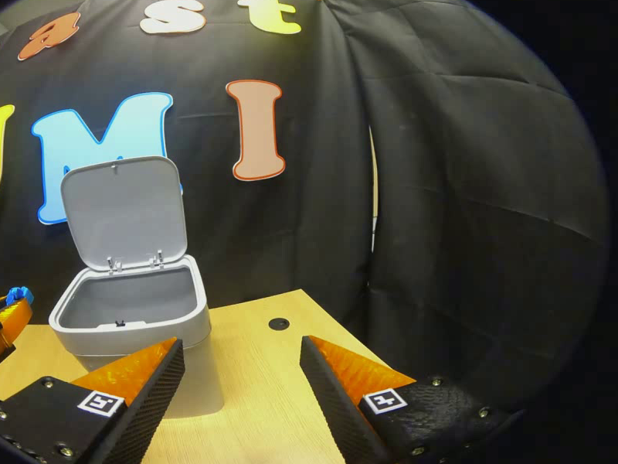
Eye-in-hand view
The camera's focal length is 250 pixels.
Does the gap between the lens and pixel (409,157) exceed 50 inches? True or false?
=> false
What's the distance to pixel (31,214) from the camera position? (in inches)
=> around 11 inches
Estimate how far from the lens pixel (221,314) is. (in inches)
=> around 25 inches
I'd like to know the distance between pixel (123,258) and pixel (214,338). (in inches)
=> around 13 inches
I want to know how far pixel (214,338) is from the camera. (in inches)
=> around 21 inches
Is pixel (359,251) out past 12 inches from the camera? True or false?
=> true
